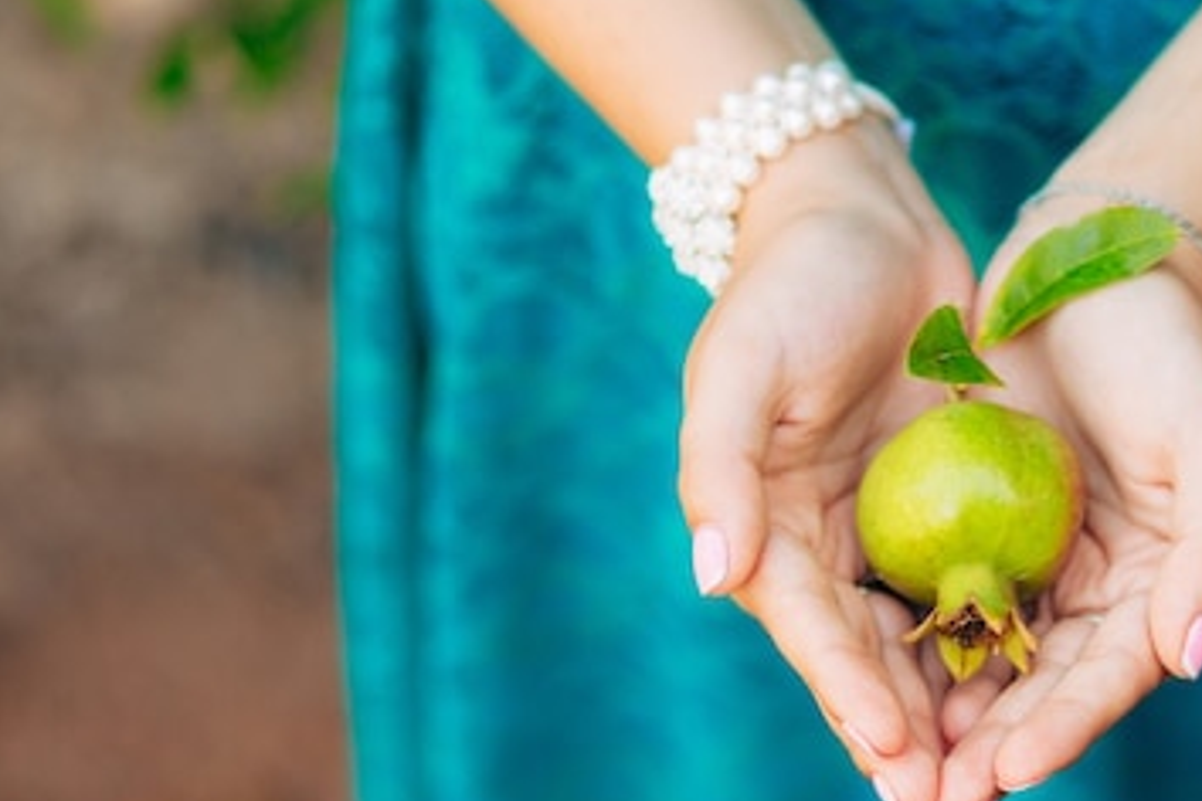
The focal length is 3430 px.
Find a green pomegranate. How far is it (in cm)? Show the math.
Location: (972, 524)
Edges: (969, 677), (976, 402)
Apparent size = sqrt((976 - 969)^2 + (677 - 402)^2) = 275 px
Actual size ≈ 6.1 cm
Depth = focal length * actual size / apparent size = 3430 * 6.1 / 275 = 76.1 cm
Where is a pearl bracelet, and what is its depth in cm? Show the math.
Location: (745, 154)
Edges: (663, 239), (843, 69)
Apparent size = sqrt((843 - 663)^2 + (239 - 69)^2) = 248 px
Actual size ≈ 5.7 cm
Depth = focal length * actual size / apparent size = 3430 * 5.7 / 248 = 78.8 cm
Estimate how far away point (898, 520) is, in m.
0.769
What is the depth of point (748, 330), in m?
0.744
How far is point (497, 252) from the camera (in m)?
0.883
